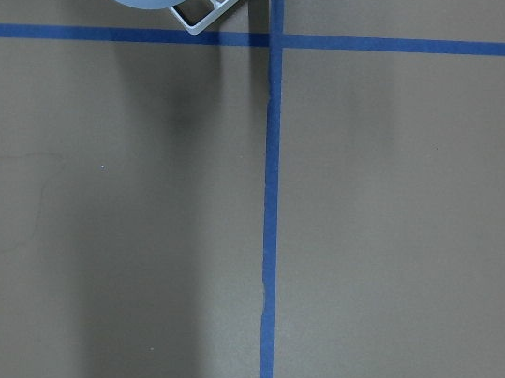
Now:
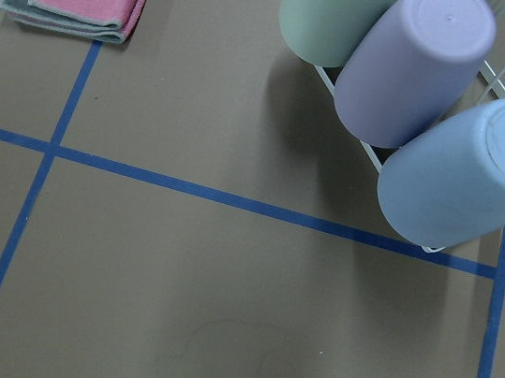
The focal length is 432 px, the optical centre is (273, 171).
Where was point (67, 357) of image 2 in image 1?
out of view
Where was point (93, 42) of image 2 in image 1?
out of view
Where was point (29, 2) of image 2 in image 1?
out of view
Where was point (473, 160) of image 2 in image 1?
out of view
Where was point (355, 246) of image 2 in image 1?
[115, 47]
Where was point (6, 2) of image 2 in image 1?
out of view
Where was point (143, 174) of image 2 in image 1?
out of view
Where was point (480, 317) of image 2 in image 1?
[260, 89]
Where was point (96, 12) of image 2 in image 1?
out of view
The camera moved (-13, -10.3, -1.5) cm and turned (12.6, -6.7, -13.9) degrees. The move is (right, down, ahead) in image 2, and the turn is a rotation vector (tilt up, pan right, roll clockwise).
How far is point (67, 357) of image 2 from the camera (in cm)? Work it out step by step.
In image 1: out of view, so can't triangulate
Depth ~ 34.9 cm
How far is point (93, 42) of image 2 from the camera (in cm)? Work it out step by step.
In image 1: out of view, so can't triangulate
Depth ~ 41.3 cm
